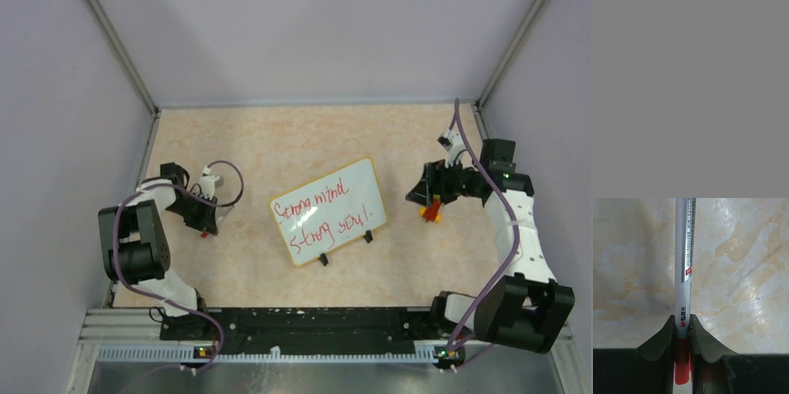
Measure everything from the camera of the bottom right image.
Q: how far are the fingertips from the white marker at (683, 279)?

6 centimetres.

